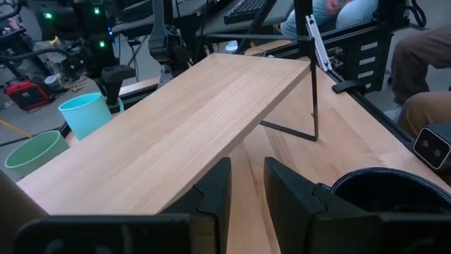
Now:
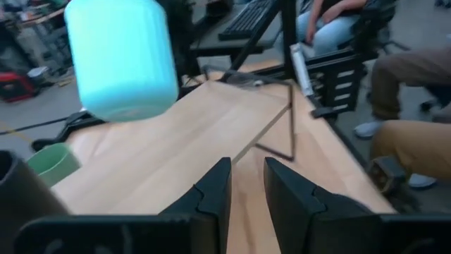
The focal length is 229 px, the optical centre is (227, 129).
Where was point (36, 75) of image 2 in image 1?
[51, 82]
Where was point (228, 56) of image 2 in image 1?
[235, 41]
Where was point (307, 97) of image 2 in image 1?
[327, 71]
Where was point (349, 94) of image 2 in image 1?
[372, 72]
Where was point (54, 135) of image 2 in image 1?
hidden
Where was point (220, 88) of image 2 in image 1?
[226, 59]
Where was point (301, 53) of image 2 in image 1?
[316, 26]
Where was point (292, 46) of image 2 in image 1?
[306, 17]
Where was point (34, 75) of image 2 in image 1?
[50, 81]
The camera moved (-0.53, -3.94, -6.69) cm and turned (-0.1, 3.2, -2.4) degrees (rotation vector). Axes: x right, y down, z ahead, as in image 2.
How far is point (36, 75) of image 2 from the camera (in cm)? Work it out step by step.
Same point in image 1: (51, 82)
Lens distortion: small
Without the rotation = (51, 82) rotated by (0.1, -3.2, 2.4) degrees = (32, 71)
Shift in x = 32 - 36 = -4 px, too small to triangulate
Estimated depth: about 361.9 cm
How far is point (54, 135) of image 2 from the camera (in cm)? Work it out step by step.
Same point in image 1: hidden, so can't triangulate
Estimated depth: about 256.4 cm
